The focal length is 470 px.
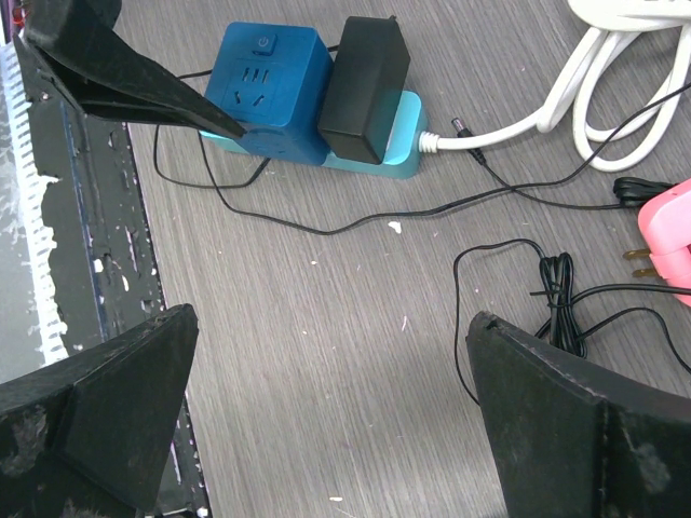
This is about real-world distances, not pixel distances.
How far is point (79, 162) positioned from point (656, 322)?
1.493 feet

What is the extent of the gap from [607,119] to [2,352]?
50.9 centimetres

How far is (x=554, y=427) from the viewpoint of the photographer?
0.300ft

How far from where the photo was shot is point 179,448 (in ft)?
1.128

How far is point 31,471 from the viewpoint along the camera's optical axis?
7.0cm

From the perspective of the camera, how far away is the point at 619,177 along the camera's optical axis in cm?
27.9

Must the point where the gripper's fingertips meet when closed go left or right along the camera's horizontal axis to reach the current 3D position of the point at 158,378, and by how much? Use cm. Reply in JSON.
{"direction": "left", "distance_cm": 4.3}

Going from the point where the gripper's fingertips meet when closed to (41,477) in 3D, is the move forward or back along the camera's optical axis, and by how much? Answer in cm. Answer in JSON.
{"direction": "back", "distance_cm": 7.7}

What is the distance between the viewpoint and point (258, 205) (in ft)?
1.153

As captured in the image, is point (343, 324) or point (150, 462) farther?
point (343, 324)

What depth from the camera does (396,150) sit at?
0.958 feet

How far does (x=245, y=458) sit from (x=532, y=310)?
219mm

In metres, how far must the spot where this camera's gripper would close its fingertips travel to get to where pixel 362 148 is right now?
0.147

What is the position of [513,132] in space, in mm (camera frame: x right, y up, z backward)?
(102, 77, -285)

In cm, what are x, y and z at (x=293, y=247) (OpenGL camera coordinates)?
(-3.8, 0.8, -33.8)

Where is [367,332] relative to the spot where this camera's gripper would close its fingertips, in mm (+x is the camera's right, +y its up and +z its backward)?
(20, -30, -164)

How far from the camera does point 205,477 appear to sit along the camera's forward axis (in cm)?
33.4

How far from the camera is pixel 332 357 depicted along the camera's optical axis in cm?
31.8

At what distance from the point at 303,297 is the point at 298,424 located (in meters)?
0.088

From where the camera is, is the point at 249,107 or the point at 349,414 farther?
the point at 349,414

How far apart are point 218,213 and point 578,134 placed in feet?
0.831

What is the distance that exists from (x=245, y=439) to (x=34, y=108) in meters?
0.366

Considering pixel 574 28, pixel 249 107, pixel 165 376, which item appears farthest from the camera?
pixel 574 28

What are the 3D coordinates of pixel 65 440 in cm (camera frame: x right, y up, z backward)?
(-4.8, -3.1, -7.8)

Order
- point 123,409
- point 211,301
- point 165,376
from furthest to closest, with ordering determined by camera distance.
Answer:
point 211,301 → point 165,376 → point 123,409

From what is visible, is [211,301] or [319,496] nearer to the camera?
[319,496]

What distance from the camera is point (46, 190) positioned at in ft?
1.359
